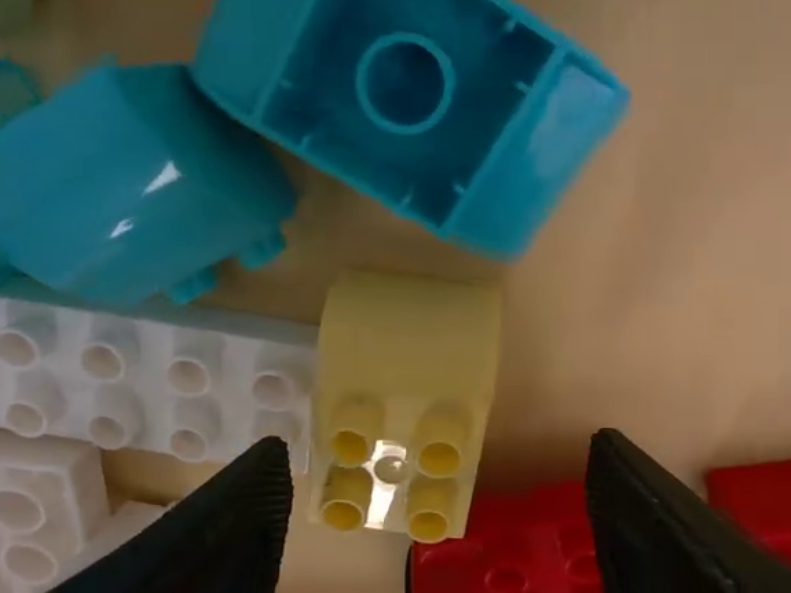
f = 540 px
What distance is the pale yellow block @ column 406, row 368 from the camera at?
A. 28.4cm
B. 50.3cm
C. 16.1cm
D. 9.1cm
D. 9.1cm
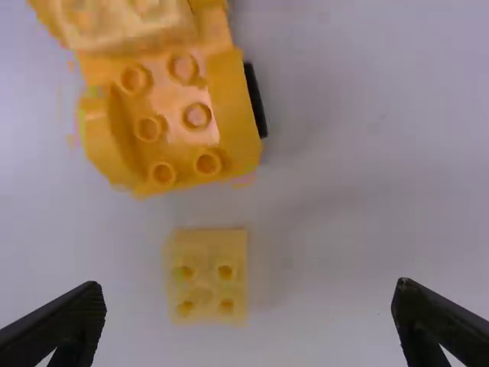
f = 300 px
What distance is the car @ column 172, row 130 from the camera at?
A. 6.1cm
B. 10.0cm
B. 10.0cm
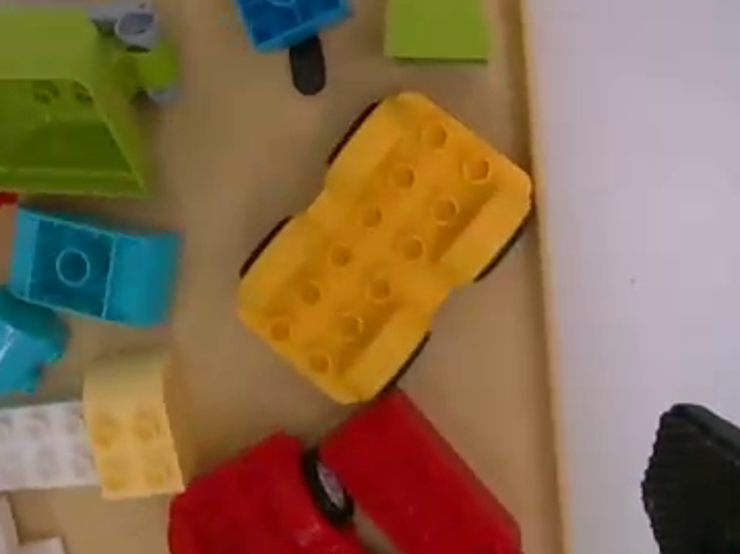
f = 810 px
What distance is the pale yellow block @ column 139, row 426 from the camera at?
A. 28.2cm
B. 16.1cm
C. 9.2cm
A. 28.2cm
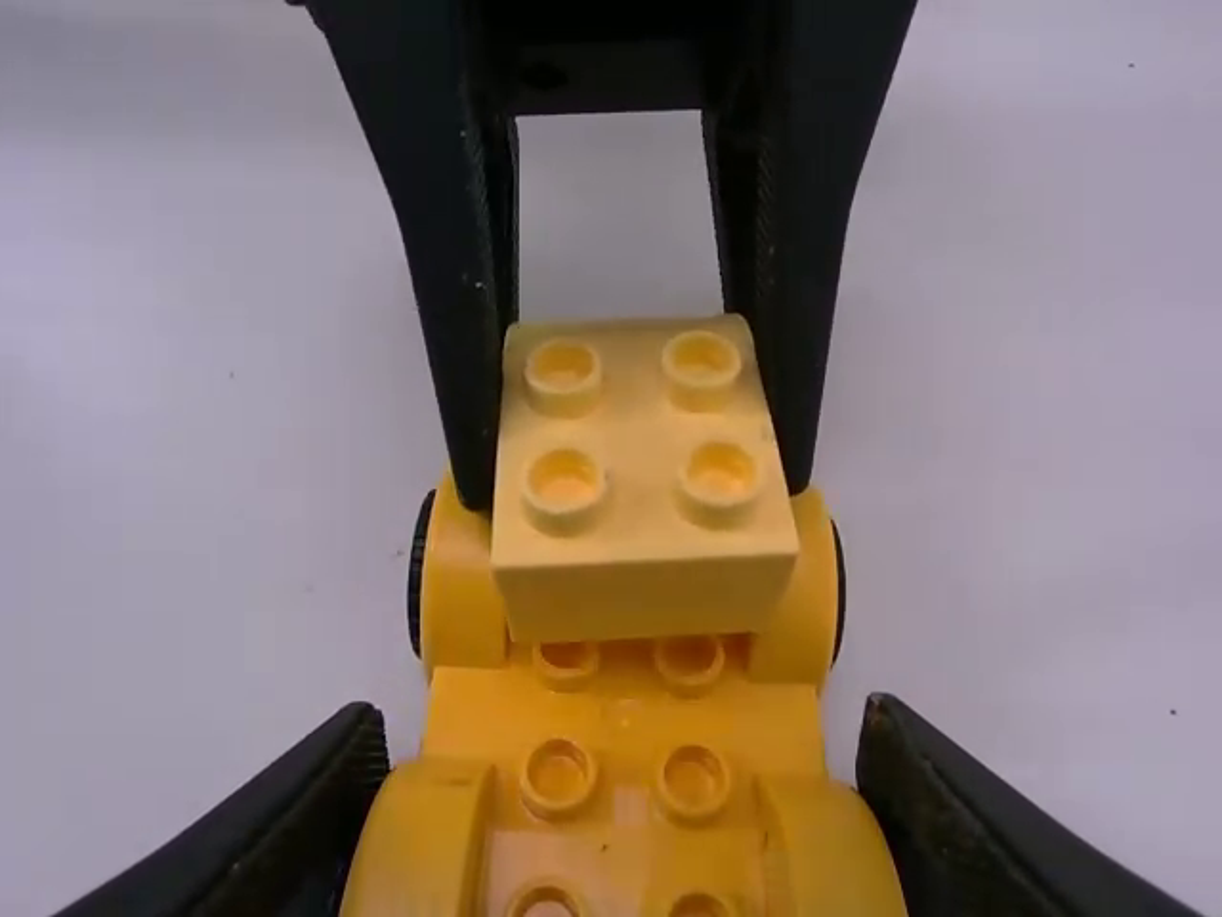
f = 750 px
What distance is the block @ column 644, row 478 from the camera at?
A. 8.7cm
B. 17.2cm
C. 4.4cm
A. 8.7cm
